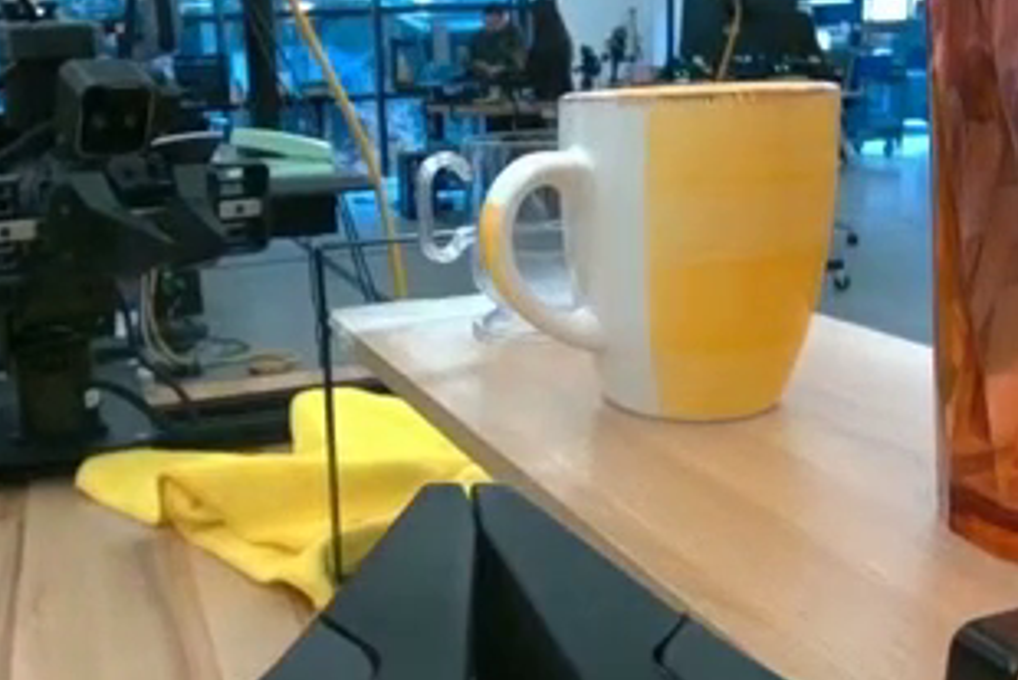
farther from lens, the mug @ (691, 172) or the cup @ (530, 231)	The cup
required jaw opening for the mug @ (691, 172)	10.3 cm
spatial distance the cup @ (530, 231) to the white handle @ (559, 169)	3.2 cm
